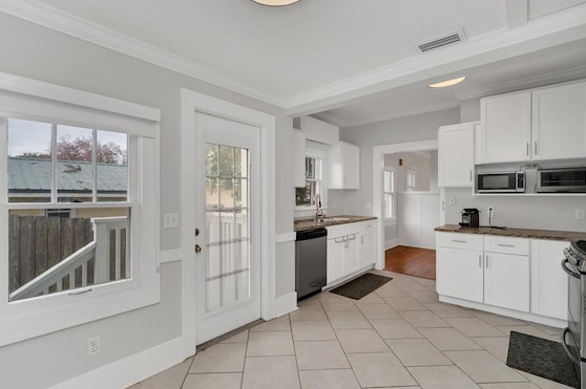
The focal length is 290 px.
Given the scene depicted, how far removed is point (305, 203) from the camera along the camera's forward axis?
190 inches

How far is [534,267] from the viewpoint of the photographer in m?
3.11

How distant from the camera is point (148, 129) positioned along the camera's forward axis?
2.21 meters

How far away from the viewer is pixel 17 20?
167 cm

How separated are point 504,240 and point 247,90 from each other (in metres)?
3.21

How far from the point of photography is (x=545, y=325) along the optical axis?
10.2 feet

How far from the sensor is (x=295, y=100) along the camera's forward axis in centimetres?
337

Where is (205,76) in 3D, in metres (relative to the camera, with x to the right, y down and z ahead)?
(-0.79, -1.07, 2.61)

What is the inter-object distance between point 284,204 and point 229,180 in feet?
2.52

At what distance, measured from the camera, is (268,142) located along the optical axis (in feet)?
10.7

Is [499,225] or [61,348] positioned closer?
[61,348]

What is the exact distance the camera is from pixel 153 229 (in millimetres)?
2252

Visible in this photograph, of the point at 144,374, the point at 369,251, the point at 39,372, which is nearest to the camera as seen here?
the point at 39,372

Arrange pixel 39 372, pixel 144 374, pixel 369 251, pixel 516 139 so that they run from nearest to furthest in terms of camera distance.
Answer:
pixel 39 372 < pixel 144 374 < pixel 516 139 < pixel 369 251

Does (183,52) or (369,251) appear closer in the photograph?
(183,52)

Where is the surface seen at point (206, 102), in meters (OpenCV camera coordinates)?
(-0.79, -0.84, 2.63)

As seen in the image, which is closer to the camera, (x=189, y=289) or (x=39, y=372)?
(x=39, y=372)

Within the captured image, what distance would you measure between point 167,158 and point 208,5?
3.79 ft

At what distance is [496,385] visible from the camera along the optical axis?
2157 millimetres

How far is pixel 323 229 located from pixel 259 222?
1098 mm

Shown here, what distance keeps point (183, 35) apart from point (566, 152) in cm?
388

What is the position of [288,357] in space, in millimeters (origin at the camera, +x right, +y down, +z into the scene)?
(-45, 1387, 2515)

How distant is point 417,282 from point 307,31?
3.98 meters
